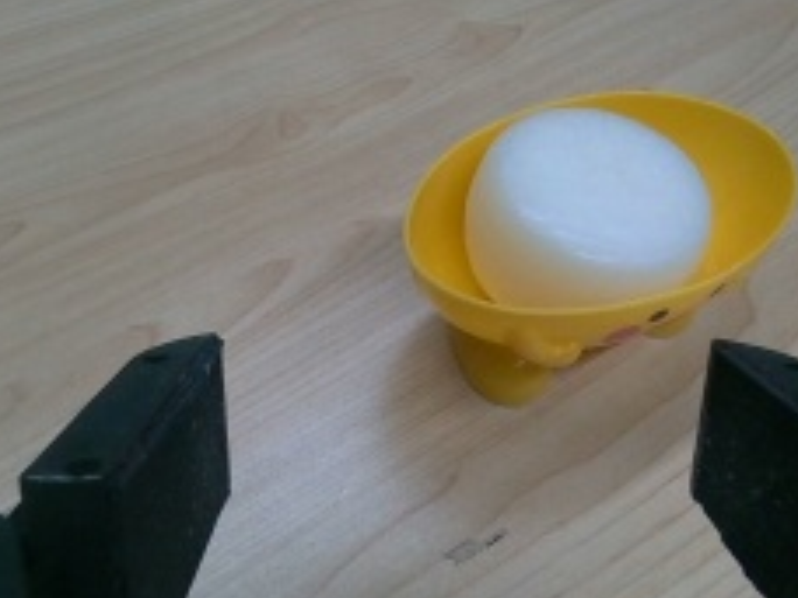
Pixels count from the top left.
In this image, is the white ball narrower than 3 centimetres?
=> No
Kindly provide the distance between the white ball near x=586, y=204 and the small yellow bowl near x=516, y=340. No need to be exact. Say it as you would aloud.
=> Four centimetres
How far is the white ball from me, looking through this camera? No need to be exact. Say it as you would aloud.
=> Twenty centimetres
